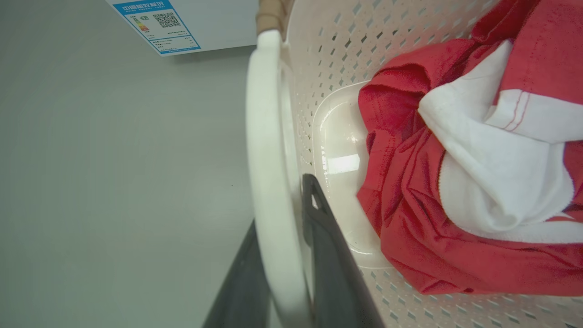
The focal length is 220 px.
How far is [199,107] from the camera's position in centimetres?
22.4

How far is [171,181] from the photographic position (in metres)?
0.212

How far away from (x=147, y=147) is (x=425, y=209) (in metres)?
0.242

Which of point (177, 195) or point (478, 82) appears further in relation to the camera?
point (177, 195)

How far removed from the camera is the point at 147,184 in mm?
209

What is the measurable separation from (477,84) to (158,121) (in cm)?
26.1

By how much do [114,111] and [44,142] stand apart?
75 millimetres

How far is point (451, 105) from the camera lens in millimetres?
137

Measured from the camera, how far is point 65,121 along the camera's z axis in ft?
0.706

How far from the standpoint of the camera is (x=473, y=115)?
0.440 ft

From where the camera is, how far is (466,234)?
14.0 cm

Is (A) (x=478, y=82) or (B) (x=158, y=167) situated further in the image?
(B) (x=158, y=167)

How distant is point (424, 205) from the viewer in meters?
0.148

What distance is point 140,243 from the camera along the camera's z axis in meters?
0.211

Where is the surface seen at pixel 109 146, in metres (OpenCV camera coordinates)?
(-0.177, -0.026, 0.209)

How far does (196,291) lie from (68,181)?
0.167m

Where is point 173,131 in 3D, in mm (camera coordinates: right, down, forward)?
(-116, -41, 216)

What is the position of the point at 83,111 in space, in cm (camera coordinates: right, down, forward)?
(-21.1, -6.3, 21.5)

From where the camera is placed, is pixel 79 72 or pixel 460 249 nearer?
pixel 460 249

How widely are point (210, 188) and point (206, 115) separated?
0.242 ft
